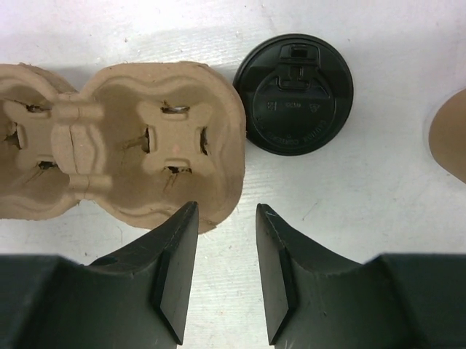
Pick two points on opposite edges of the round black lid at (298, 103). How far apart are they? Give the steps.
Real span ≈ 8.6 cm
Opposite edges: (280, 36), (311, 151)
Span in the image = sqrt((311 - 280)^2 + (151 - 36)^2) = 119 px
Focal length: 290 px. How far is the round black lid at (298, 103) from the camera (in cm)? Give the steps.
Depth = focal length * real span / span in the image = 290 * 8.6 / 119 = 21.0 cm
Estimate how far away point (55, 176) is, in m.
0.222
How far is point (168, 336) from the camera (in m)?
0.081
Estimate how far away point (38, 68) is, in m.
0.184
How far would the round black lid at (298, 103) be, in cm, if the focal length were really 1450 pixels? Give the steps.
Depth = focal length * real span / span in the image = 1450 * 8.6 / 119 = 104.8 cm
